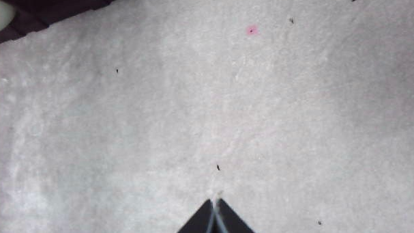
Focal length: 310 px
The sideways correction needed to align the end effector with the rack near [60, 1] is 18.0cm left.
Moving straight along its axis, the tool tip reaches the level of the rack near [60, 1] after 28.1cm.
